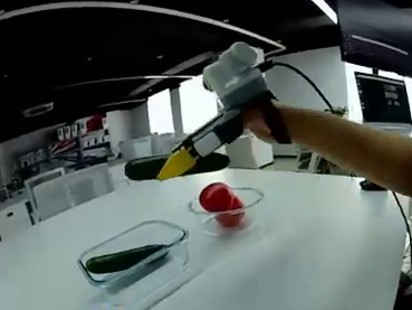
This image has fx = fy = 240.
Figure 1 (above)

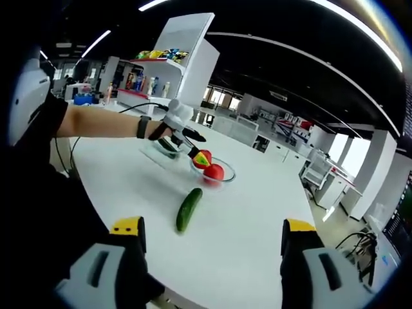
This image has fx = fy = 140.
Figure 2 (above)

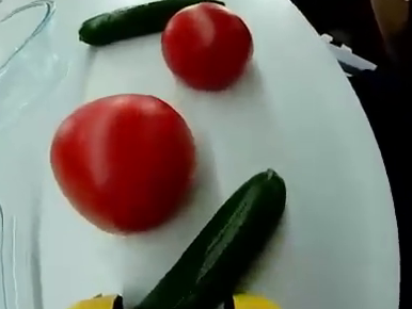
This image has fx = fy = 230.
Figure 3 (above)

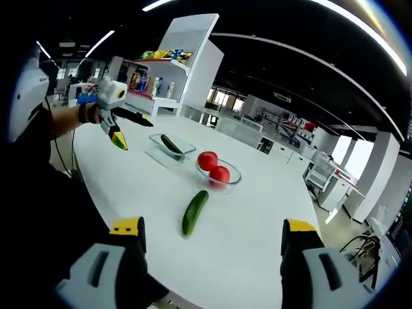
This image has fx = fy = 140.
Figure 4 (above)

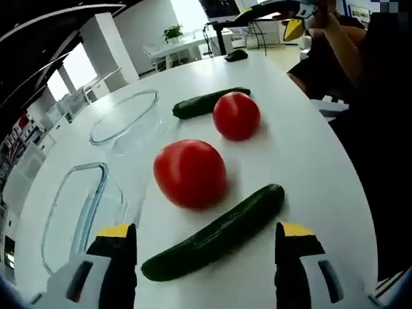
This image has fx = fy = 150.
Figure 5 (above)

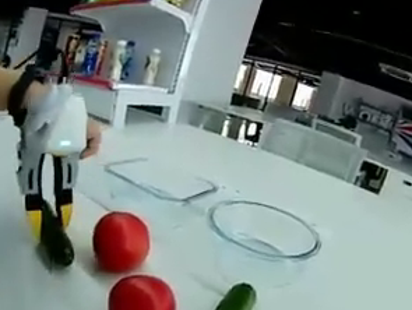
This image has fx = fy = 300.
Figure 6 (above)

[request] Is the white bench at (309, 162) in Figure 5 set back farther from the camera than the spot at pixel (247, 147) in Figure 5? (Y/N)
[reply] N.
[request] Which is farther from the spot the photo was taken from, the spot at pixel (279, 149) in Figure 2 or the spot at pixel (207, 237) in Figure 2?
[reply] The spot at pixel (279, 149) in Figure 2.
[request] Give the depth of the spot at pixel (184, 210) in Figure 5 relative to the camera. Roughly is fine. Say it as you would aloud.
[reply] Seventeen centimetres.
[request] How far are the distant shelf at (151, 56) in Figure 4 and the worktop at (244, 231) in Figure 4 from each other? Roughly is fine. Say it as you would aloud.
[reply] One hundred sixty-five centimetres.
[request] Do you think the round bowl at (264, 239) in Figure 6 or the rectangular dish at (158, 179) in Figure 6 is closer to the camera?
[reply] The round bowl.
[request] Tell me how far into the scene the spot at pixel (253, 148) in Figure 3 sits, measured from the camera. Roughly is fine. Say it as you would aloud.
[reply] Sixteen centimetres.
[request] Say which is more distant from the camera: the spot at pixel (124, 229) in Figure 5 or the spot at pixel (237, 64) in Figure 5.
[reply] The spot at pixel (237, 64) in Figure 5.
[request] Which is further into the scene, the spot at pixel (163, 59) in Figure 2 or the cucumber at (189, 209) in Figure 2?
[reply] The spot at pixel (163, 59) in Figure 2.
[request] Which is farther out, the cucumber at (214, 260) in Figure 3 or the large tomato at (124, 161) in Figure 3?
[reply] The cucumber.
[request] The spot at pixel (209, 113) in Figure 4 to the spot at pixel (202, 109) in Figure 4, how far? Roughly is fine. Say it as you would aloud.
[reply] Thirty-four centimetres.
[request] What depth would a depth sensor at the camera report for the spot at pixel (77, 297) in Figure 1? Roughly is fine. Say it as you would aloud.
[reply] Thirty-two centimetres.
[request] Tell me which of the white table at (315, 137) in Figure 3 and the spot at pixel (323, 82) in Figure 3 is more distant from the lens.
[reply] The spot at pixel (323, 82) in Figure 3.
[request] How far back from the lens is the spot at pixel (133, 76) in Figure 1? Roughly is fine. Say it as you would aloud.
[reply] Five hundred forty-two centimetres.
